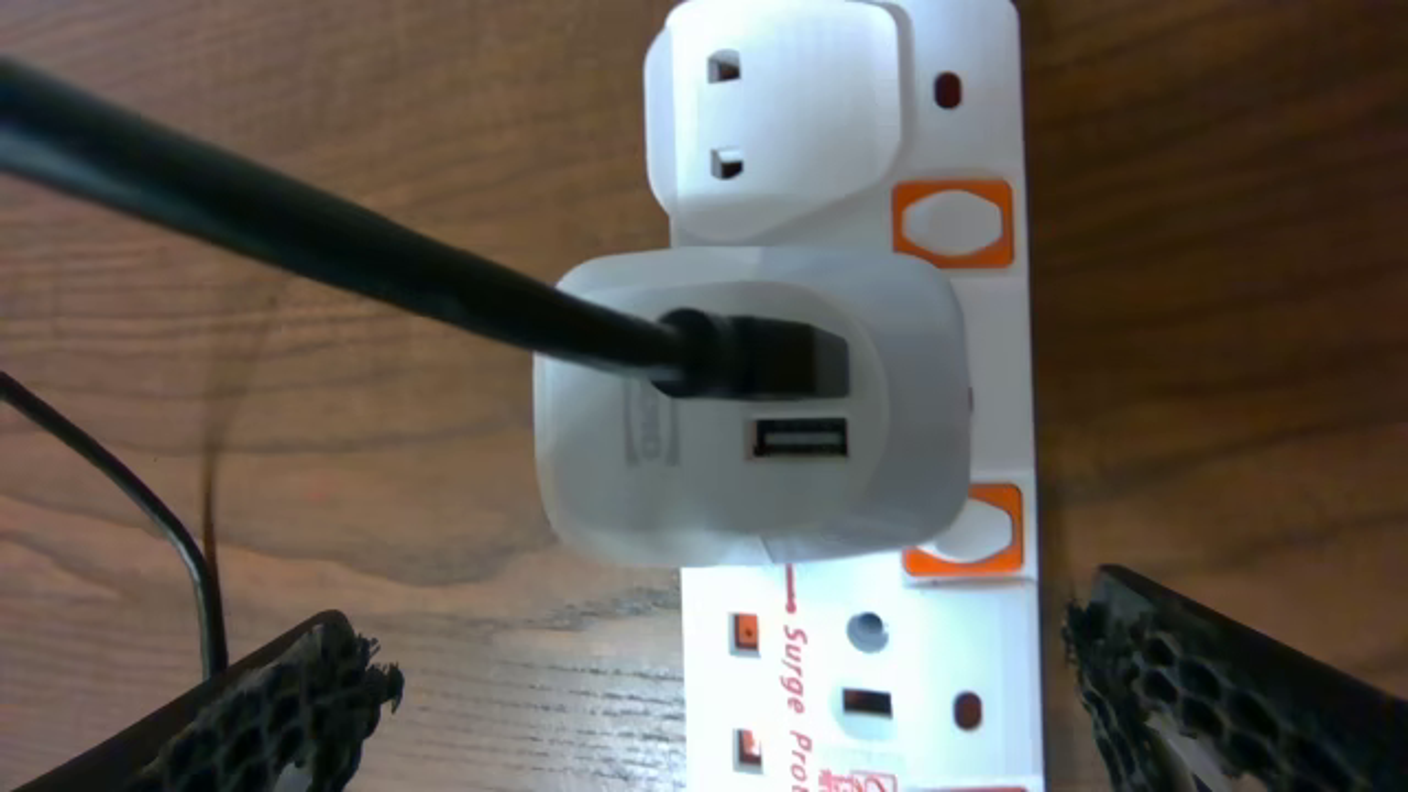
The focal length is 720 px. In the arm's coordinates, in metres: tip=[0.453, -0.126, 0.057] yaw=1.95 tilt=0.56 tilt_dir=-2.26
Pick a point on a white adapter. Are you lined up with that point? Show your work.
White adapter: at (691, 482)
Where the gripper would land: (760, 589)
Gap right in the image ≈ -0.003 m
Gap up in the image ≈ 0.022 m
Image right, in the arm's axes = (cos(yaw), sin(yaw)) = (cos(1.95), sin(1.95)) = (-0.370, 0.929)
Image up, in the arm's axes = (-sin(yaw), cos(yaw)) = (-0.929, -0.370)
Move = gap right × image right + gap up × image up = -0.003 × (-0.370, 0.929) + 0.022 × (-0.929, -0.370) = (-0.019, -0.011) m
Target = tip + move = (0.453, -0.126) + (-0.019, -0.011) = (0.434, -0.137) m
Length of the move = √((-0.019)² + (-0.011)²) = 0.022 m
Lined up (within 0.02 m)? 0.022 ≥ 0.02, so no
